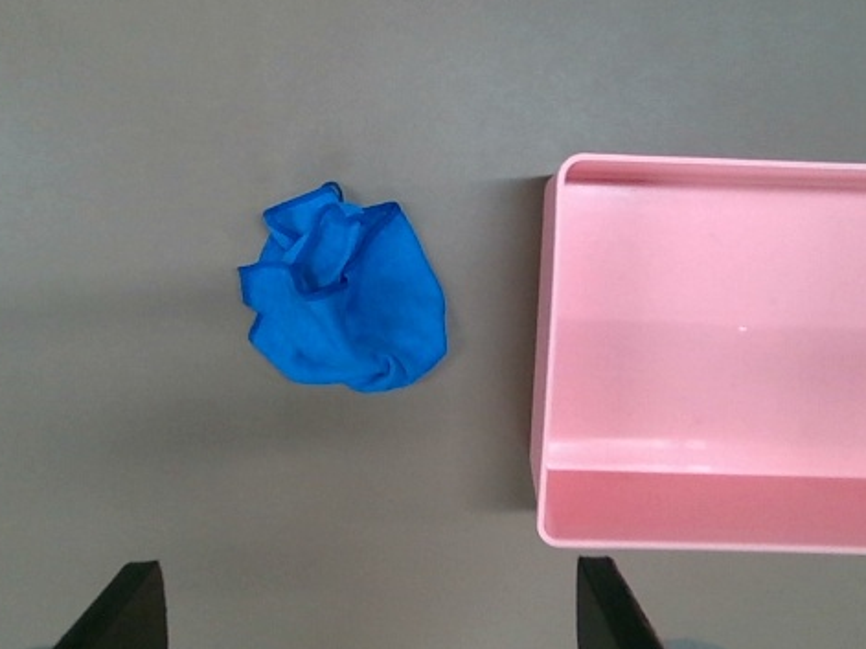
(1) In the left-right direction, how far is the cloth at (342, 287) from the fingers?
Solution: 1.5 in left
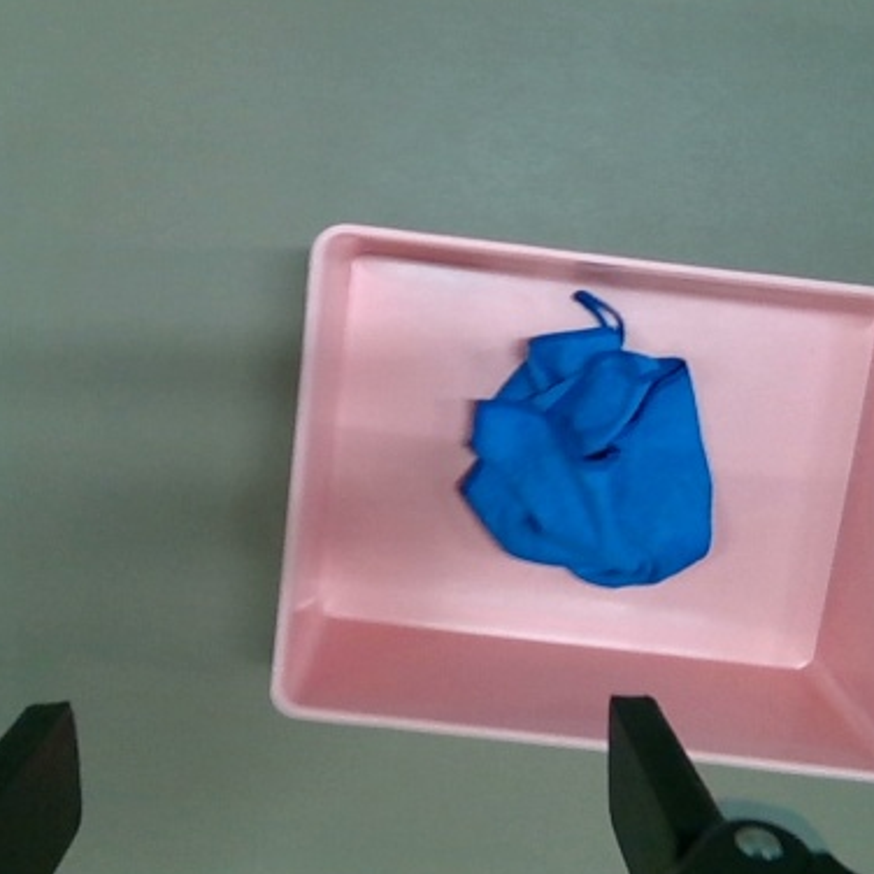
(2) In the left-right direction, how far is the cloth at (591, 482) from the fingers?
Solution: 4.4 in right
